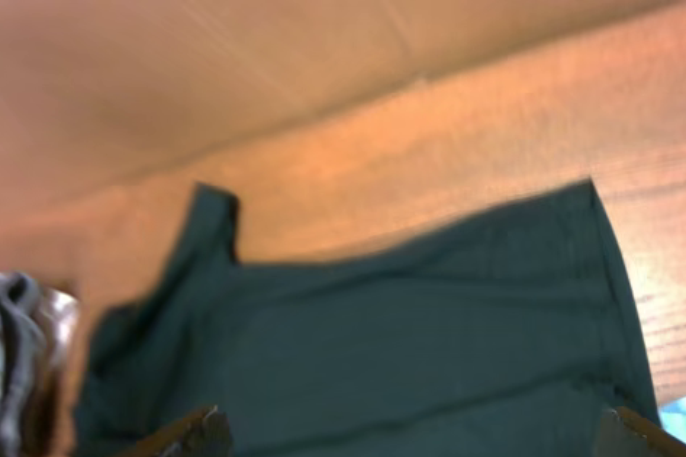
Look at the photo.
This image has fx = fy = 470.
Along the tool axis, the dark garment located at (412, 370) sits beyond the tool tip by 26.9 centimeters.
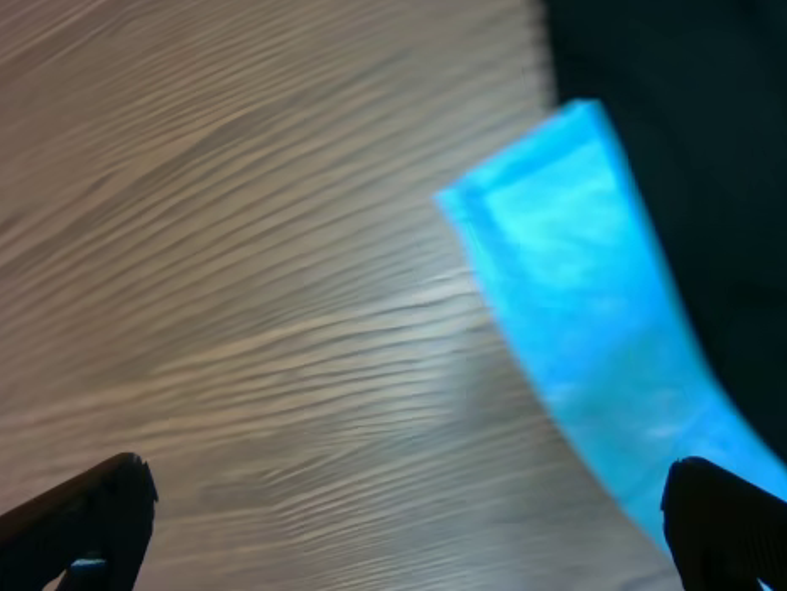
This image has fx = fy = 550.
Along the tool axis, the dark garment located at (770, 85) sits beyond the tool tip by 17.2 centimeters.
